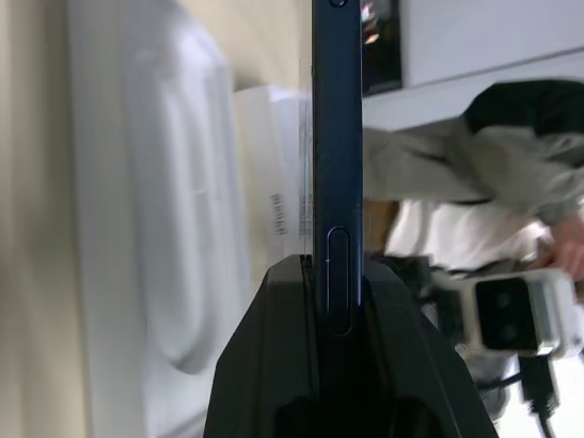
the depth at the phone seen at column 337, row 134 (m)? 0.073 m
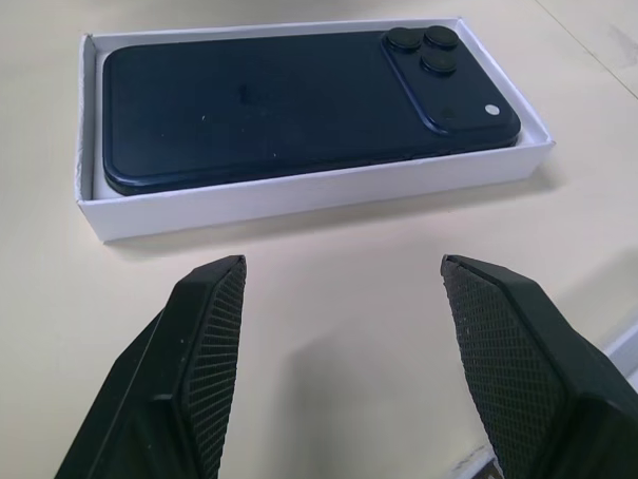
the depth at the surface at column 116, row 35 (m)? 0.175 m
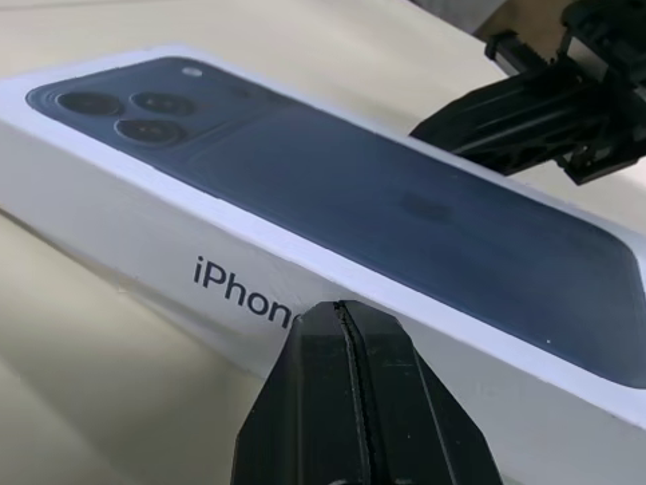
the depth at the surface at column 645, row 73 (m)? 0.171 m
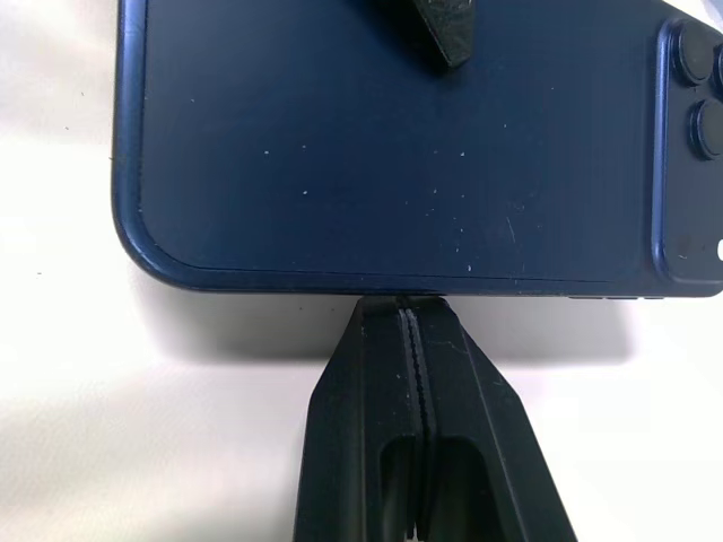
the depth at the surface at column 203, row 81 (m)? 0.071 m
